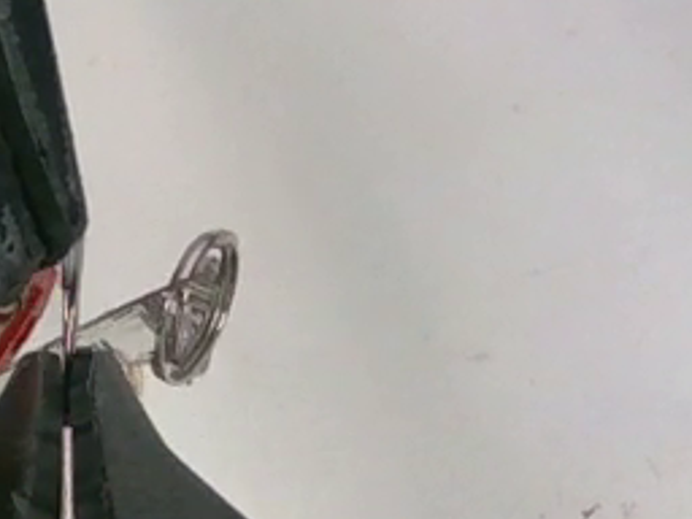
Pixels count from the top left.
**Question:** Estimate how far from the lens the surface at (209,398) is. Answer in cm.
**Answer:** 51.0 centimeters

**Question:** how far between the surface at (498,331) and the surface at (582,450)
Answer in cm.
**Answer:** 6.1 centimeters

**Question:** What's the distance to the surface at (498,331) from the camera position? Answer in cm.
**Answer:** 54.7 centimeters

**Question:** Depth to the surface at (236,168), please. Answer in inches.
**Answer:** 21.3 inches

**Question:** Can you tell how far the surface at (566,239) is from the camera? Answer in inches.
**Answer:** 22.3 inches

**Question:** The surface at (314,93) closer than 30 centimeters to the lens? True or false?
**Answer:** false

